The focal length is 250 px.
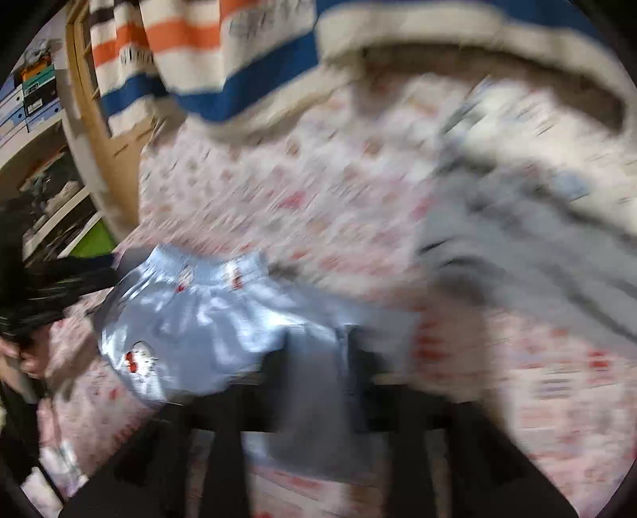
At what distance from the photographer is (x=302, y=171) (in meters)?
0.388

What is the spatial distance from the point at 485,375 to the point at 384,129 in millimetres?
308

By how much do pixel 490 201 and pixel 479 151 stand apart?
0.039 metres

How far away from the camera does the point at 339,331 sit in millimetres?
140

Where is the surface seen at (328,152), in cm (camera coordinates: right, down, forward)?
(1.4, -18.0, 35.0)

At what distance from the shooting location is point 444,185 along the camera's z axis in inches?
7.79

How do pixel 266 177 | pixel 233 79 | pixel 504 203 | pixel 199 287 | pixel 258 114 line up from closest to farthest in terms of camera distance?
pixel 504 203
pixel 199 287
pixel 233 79
pixel 258 114
pixel 266 177

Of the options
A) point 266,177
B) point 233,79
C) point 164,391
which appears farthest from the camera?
point 266,177

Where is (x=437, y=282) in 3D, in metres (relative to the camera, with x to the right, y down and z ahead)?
(0.093, 0.011, 0.176)

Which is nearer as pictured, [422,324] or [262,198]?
[422,324]

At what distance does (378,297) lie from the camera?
0.180m

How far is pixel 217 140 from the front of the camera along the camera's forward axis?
393 millimetres

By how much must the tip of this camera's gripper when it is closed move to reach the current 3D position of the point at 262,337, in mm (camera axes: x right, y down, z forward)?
(-36, 5, 14)

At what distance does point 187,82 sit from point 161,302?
325 mm

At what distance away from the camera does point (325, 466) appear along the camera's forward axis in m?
0.092

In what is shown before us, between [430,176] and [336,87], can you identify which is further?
[430,176]

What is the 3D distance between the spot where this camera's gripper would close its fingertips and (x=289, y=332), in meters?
0.021

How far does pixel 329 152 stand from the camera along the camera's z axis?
1.145ft

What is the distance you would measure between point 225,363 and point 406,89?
350 mm

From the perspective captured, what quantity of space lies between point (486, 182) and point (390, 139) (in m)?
0.194

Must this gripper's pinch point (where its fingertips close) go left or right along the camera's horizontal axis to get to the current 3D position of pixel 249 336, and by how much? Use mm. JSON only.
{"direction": "left", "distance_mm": 45}

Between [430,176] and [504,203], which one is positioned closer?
[504,203]

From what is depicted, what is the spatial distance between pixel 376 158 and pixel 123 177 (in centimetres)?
122.7

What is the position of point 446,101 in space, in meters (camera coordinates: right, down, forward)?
(0.163, -0.214, 0.227)

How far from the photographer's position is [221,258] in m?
0.253

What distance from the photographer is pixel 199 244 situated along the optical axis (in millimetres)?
284

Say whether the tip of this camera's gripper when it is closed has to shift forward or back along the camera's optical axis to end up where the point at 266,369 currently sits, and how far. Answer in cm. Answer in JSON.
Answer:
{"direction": "back", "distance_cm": 3.7}
